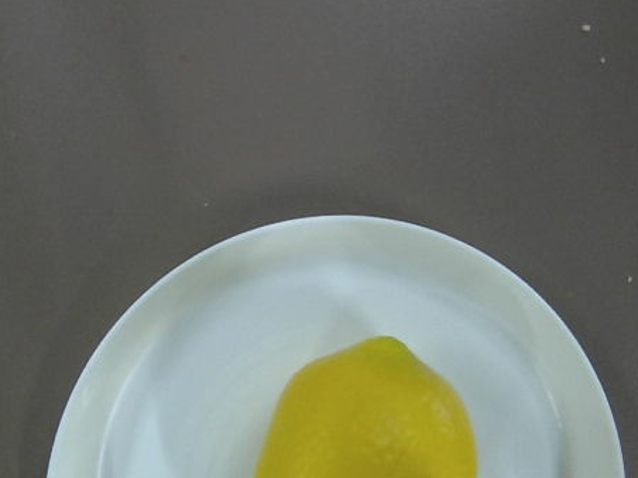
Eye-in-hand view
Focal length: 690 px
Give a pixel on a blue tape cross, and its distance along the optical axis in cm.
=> I don't see a blue tape cross.
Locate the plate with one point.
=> <187, 381>
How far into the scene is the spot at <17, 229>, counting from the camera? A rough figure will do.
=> It's roughly 23 centimetres from the lens.
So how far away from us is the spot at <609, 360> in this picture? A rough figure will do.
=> About 22 centimetres.
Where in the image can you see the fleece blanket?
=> No fleece blanket in view, so I can't say.
